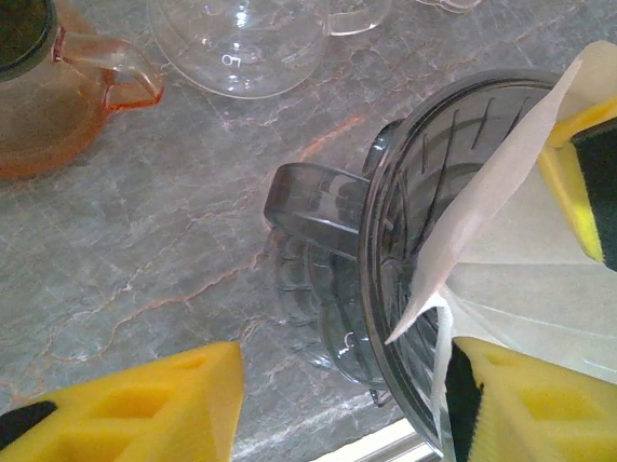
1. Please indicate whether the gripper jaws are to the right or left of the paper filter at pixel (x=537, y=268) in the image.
Left
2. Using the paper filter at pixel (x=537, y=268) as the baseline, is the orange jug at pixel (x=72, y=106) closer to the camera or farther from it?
Farther
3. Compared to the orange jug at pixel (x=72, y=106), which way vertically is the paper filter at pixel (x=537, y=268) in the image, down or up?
Down
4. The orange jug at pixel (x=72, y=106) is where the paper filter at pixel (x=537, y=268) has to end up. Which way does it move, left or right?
Left
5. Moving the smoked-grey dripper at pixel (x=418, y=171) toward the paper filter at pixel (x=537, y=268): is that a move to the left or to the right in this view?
Right
